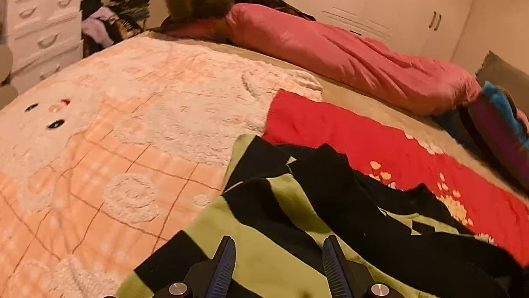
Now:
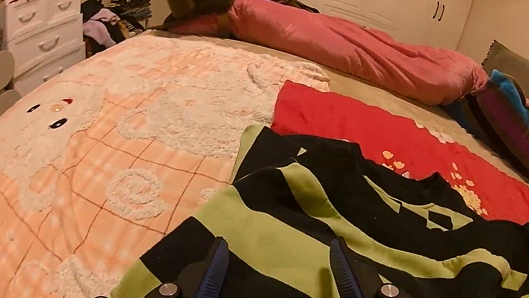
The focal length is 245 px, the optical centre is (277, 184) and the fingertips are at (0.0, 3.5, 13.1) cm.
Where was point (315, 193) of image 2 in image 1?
[301, 206]
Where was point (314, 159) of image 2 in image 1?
[305, 168]
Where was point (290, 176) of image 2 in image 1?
[277, 189]
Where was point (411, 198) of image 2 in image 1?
[397, 208]
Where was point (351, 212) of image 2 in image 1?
[339, 226]
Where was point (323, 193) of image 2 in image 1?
[309, 206]
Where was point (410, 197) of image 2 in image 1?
[395, 207]
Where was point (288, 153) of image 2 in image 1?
[278, 161]
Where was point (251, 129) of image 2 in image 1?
[243, 138]
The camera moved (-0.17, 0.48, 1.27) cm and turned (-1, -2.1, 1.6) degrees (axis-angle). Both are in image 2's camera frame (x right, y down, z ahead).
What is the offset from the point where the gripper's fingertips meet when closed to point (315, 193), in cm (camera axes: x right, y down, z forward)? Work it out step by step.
In image 1: (301, 206)
Lens distortion: small
Corrected for the turn = (301, 206) rotated by (1, 2.1, -1.6) degrees = (311, 201)
Shift in y = 201 - 193 = 8 px, too small to triangulate
Depth by eye ≈ 19.1 cm
Right of the camera = (x - centre x) · depth / focal length = (315 - 277) · 19.1 / 245 = 3.0 cm
Down from the camera = (y - centre y) · depth / focal length = (193 - 184) · 19.1 / 245 = 0.7 cm
Offset = (right, down, depth) - fingertips = (3.0, 0.7, 19.1) - (0.0, 3.5, 13.1) = (3.0, -2.8, 6.0) cm
Between the fingers? no
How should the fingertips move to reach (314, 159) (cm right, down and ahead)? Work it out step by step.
In image 1: (305, 168)
Lens distortion: small
Corrected for the turn = (305, 168) rotated by (1, 2.1, -1.6) degrees = (314, 163)
Shift in y = 163 - 159 = 4 px, too small to triangulate
Depth by eye ≈ 20.5 cm
Right of the camera = (x - centre x) · depth / focal length = (314 - 277) · 20.5 / 245 = 3.1 cm
Down from the camera = (y - centre y) · depth / focal length = (159 - 184) · 20.5 / 245 = -2.1 cm
Offset = (right, down, depth) - fingertips = (3.1, -2.1, 20.5) - (0.0, 3.5, 13.1) = (3.1, -5.6, 7.4) cm
Between the fingers? no
